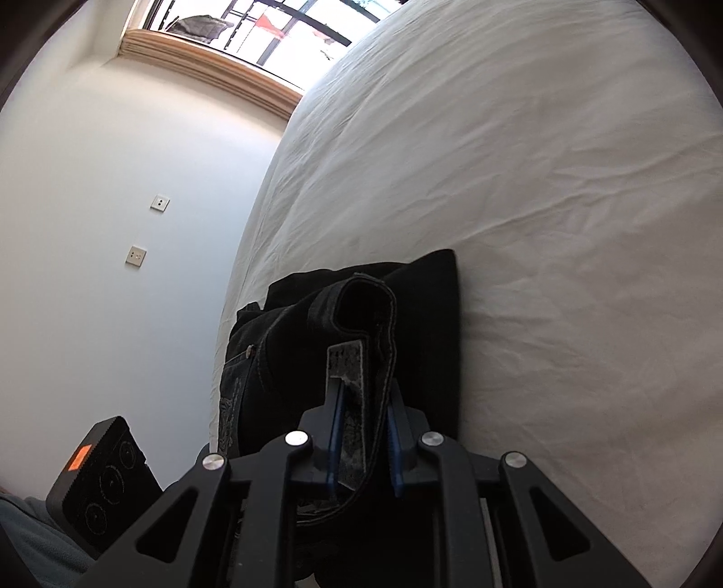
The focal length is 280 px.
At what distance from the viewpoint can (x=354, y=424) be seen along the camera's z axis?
4.25 inches

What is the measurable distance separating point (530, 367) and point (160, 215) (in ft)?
4.761

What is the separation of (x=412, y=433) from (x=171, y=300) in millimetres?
1221

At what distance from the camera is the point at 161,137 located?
3.392ft

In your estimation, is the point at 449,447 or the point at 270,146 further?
the point at 270,146

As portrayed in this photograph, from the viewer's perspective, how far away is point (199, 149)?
1221mm

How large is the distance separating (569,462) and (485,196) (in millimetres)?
149

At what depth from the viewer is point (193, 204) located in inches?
45.01

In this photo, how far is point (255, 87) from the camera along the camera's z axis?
1490 millimetres

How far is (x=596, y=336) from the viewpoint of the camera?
0.273ft

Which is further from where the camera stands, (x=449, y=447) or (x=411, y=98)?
(x=411, y=98)

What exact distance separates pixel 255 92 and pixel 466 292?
2352 mm

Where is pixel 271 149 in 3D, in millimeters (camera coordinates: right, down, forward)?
(-659, -1166, 1667)

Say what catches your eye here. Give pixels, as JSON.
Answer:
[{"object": "jeans", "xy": [420, 326]}, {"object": "window", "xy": [270, 27]}, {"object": "white wall", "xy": [113, 203]}]

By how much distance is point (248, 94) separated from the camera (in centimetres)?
151.1

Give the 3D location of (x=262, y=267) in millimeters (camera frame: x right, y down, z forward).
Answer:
(-161, -71, 419)

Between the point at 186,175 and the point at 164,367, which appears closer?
the point at 164,367

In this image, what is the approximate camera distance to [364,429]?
10.3 cm
